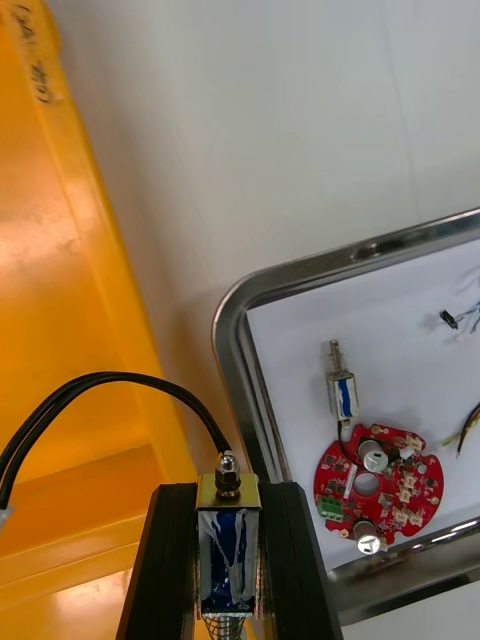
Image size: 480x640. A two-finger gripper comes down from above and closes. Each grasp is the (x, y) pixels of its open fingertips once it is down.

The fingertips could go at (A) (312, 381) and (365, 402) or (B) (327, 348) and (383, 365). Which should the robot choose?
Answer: A

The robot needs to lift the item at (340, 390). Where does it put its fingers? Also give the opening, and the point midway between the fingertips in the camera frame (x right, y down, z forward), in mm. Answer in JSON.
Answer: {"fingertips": [[310, 383], [364, 371]], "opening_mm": 39, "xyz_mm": [73, 46, 270]}

